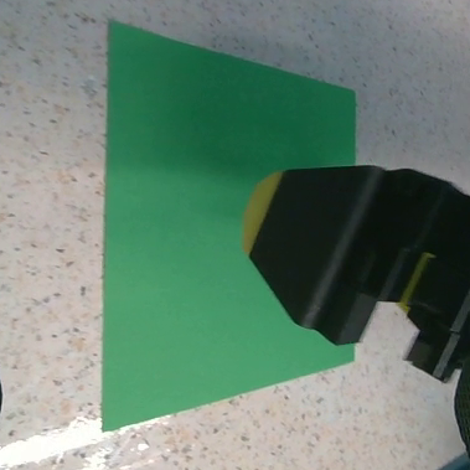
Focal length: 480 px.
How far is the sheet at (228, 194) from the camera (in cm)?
27.6
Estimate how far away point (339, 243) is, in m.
0.161
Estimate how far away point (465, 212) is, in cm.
16.0
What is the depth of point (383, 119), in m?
0.377
